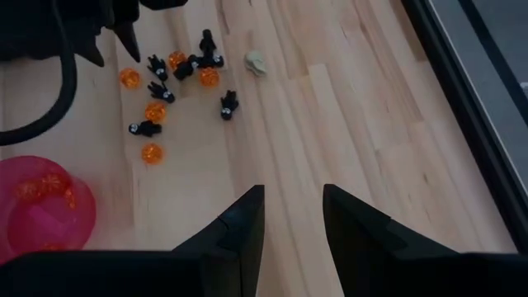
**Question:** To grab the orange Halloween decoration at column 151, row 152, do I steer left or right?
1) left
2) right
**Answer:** 1

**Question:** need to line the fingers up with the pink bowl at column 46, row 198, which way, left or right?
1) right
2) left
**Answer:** 2

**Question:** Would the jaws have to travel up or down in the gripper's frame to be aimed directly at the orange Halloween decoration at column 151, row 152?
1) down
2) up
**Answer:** 1

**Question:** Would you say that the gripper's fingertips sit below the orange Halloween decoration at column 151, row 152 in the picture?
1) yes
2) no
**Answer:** 1

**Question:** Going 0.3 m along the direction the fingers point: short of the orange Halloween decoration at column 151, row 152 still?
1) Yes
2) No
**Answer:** 2

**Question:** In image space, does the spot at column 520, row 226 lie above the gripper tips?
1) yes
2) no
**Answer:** 2

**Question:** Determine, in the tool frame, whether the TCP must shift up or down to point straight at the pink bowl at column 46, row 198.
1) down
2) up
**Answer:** 1

